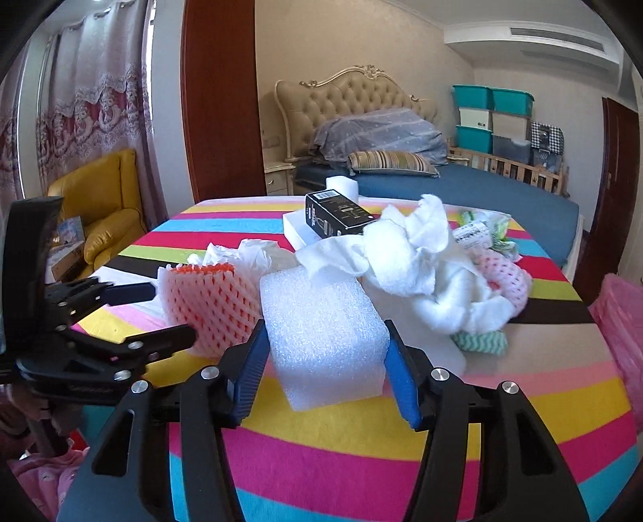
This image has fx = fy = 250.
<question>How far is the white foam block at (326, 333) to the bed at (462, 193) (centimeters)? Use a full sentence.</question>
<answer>As the crow flies, the white foam block at (326, 333) to the bed at (462, 193) is 125.3 centimeters.</answer>
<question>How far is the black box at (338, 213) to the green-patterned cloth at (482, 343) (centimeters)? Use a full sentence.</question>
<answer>As the crow flies, the black box at (338, 213) to the green-patterned cloth at (482, 343) is 18.1 centimeters.</answer>
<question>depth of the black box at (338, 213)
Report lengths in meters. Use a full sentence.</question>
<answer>In this image, the depth of the black box at (338, 213) is roughly 0.248 meters.</answer>
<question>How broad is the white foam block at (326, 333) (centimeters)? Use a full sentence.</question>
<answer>The estimated width of the white foam block at (326, 333) is 5.1 centimeters.</answer>
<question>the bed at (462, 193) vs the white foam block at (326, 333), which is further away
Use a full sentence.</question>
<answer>When the bed at (462, 193) and the white foam block at (326, 333) are compared by camera distance, the farther is the bed.</answer>
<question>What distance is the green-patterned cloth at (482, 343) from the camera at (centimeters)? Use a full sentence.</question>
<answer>The green-patterned cloth at (482, 343) lies at roughly 15.2 centimeters from the camera.</answer>
